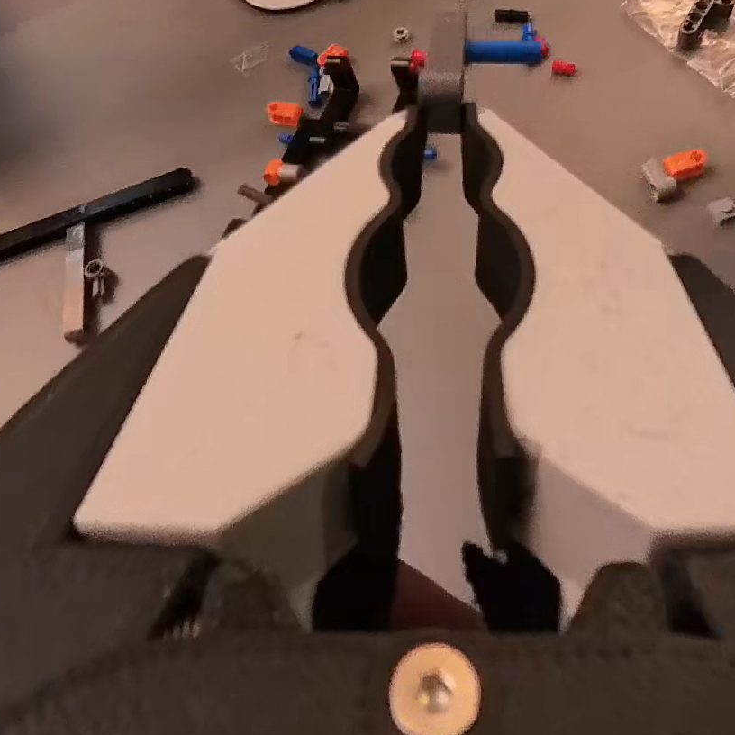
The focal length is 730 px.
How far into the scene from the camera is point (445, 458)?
9.58 inches

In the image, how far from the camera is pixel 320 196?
0.343 feet

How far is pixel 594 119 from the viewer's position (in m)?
0.280

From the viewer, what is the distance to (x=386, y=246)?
0.336 ft

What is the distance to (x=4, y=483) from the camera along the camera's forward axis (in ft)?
0.247
